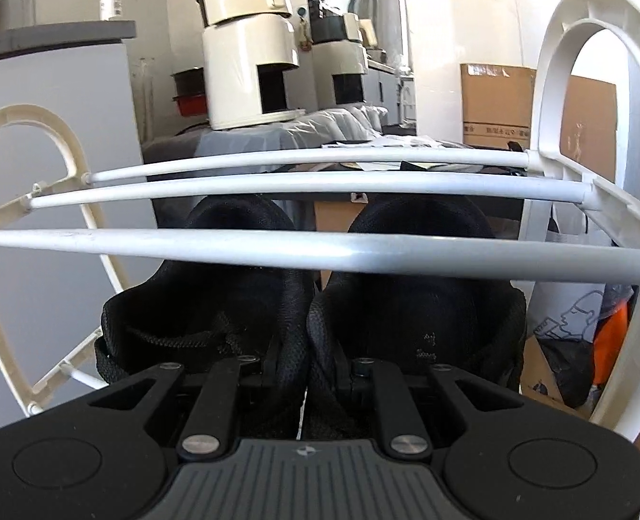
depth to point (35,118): 221 mm.
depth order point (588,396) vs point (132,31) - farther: Point (588,396).
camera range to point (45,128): 238 mm.
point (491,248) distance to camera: 74 mm.
